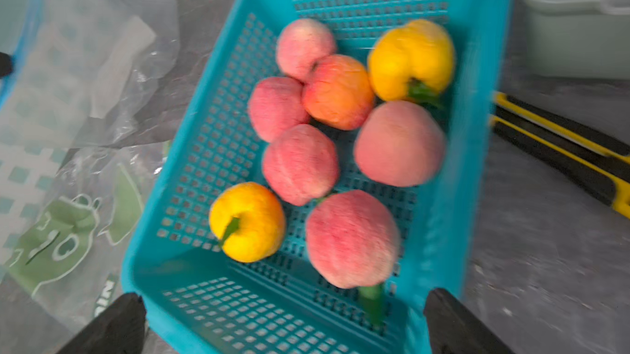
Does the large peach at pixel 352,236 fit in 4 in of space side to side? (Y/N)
Y

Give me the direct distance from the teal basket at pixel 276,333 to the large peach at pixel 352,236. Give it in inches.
3.8 in

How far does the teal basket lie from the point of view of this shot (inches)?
9.6 in

